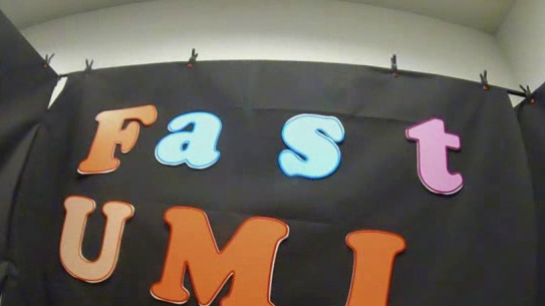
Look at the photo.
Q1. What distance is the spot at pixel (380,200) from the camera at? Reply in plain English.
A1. The spot at pixel (380,200) has a depth from the camera of 79.0 centimetres.

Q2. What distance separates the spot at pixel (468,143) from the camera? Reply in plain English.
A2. From the viewpoint of this photo, the spot at pixel (468,143) is 86.0 centimetres away.

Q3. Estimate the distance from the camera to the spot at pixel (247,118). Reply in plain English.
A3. The depth of the spot at pixel (247,118) is 97.4 centimetres.

